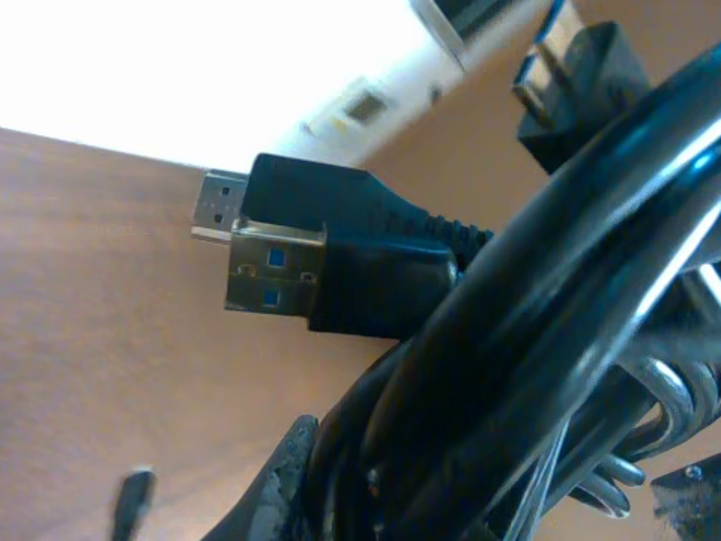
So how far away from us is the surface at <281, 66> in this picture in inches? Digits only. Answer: 24.9
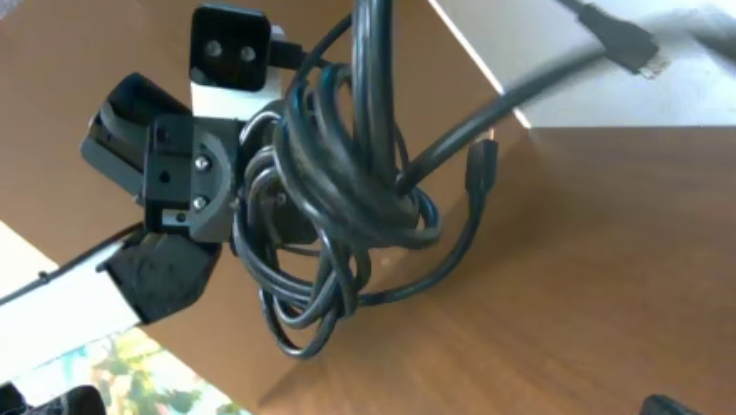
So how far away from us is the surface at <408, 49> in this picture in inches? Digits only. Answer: 42.5
